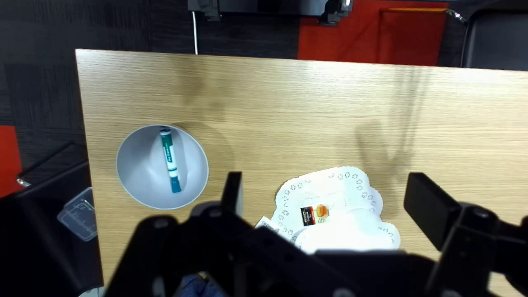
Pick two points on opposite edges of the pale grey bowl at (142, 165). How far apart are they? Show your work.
Actual size ≈ 17.0 cm
Opposite edges: (116, 167), (208, 167)
Size in the image = 208 − 116 = 92 px
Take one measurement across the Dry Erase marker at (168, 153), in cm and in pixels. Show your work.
Actual size ≈ 13.4 cm
Opposite edges: (164, 129), (176, 192)
Size in the image = √((176 − 164)² + (192 − 129)²) = 64 px
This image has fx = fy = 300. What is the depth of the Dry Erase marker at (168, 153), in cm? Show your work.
Distance = focal length × actual size / size in the image = 300 × 13.4 / 64 = 62.8 cm
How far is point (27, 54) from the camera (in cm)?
124.7
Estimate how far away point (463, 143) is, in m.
0.650
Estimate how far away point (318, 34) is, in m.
1.365
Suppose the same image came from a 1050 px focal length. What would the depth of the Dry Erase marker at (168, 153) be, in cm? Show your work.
Distance = focal length × actual size / size in the image = 1050 × 13.4 / 64 = 219.8 cm
